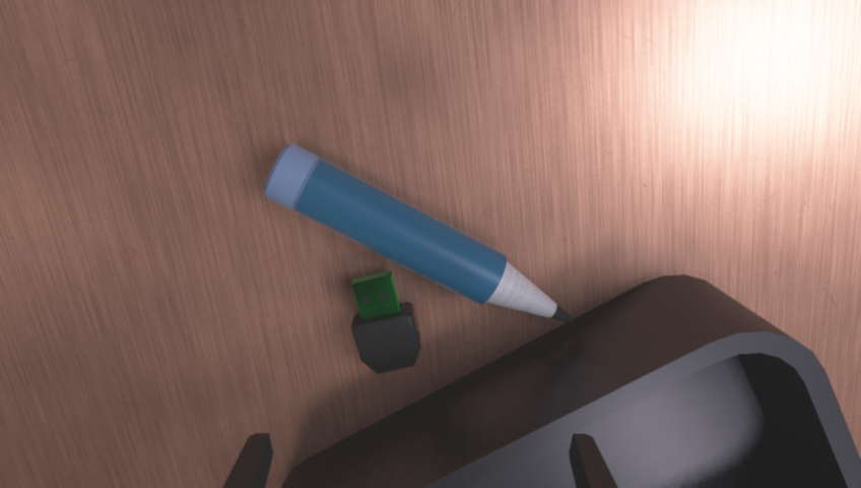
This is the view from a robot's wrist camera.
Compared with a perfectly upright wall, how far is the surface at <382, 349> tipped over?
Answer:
90 degrees.
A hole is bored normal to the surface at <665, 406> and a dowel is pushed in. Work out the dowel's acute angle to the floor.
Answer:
90 degrees.
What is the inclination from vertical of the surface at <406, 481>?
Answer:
0 degrees.
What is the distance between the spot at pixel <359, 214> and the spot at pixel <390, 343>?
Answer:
41 mm.
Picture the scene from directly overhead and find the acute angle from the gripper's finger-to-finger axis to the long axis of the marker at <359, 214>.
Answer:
28 degrees.
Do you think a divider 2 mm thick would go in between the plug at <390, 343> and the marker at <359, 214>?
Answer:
Yes.
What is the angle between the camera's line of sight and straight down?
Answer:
16 degrees.
